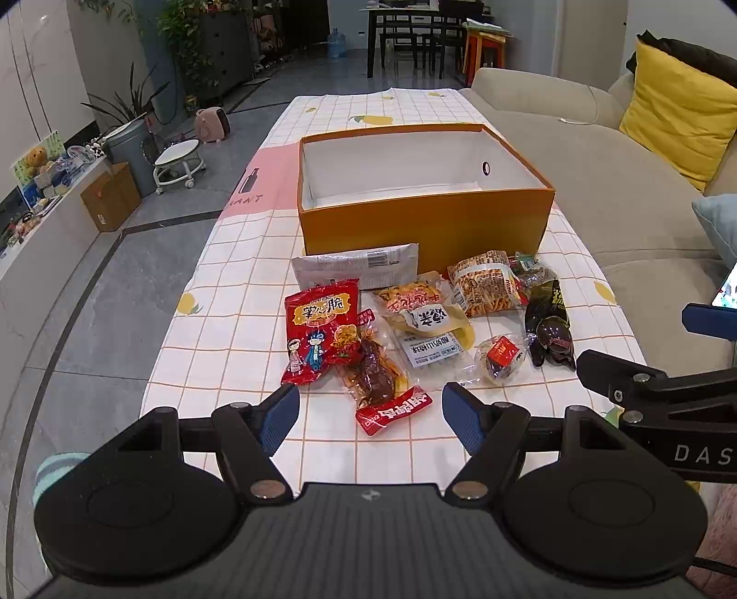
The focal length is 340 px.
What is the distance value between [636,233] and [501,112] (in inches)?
23.64

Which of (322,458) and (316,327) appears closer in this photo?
(322,458)

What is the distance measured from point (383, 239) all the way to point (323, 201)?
213mm

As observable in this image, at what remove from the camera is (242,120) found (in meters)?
2.061

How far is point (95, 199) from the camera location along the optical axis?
1.145 metres

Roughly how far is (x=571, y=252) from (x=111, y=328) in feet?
4.064

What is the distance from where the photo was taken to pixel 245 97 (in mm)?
2605

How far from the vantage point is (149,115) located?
6.200 feet

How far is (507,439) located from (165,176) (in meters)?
1.929

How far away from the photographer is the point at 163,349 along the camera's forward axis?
0.353 m

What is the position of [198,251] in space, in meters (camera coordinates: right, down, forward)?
(-0.609, -0.200, 1.101)

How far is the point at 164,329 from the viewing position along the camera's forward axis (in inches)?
34.71

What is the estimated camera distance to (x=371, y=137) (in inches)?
18.22

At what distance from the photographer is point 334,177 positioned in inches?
19.84

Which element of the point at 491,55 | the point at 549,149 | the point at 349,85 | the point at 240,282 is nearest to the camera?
the point at 240,282

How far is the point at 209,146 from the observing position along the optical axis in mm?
1786

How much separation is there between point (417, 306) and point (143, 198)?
68.21 inches

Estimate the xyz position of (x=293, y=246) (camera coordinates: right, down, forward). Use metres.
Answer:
(-0.105, -0.084, 0.458)

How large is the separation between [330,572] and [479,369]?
286 mm

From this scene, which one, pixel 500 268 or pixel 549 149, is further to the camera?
pixel 549 149

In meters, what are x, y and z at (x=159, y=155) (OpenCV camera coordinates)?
(-1.112, -0.802, 1.434)

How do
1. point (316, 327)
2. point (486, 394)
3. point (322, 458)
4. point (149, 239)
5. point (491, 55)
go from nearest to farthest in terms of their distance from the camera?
point (322, 458)
point (486, 394)
point (316, 327)
point (149, 239)
point (491, 55)

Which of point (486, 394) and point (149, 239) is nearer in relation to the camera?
point (486, 394)
